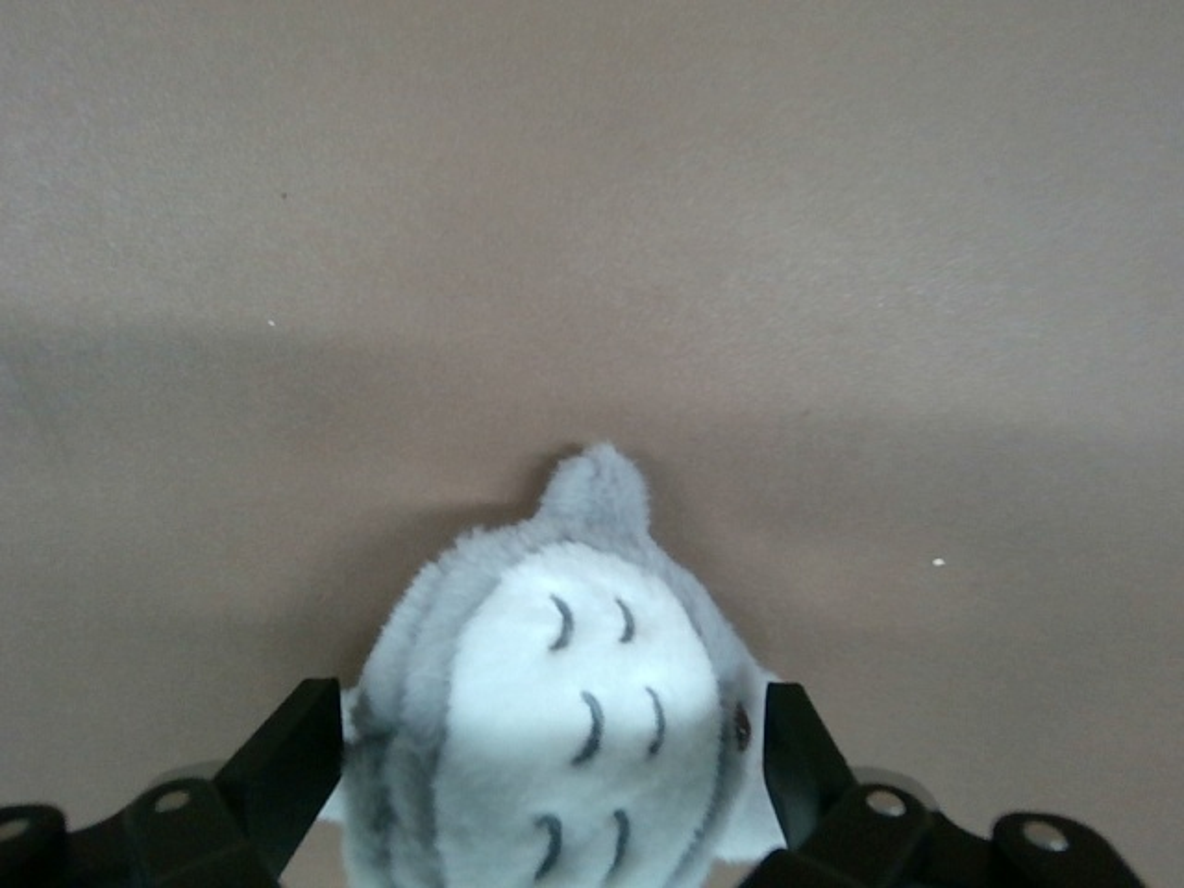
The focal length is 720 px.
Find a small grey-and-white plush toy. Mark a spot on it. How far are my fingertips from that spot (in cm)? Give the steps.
Where the fingertips would meet: pixel (552, 723), depth ~ 16.4 cm
Small grey-and-white plush toy: pixel (557, 702), depth ~ 13.0 cm
Forward = object depth - fingertip depth = 13.0 - 16.4 = -3.4 cm
Right of the fingertips ~ 0.3 cm
Down from the fingertips ~ -1.7 cm
Straight-line distance = sqrt(forward**2 + right**2 + down**2) = sqrt((-3.4)**2 + 0.3**2 + (-1.7)**2) = 3.8 cm
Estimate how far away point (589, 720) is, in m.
0.131
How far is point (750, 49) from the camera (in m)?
0.165
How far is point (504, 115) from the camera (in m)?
0.160
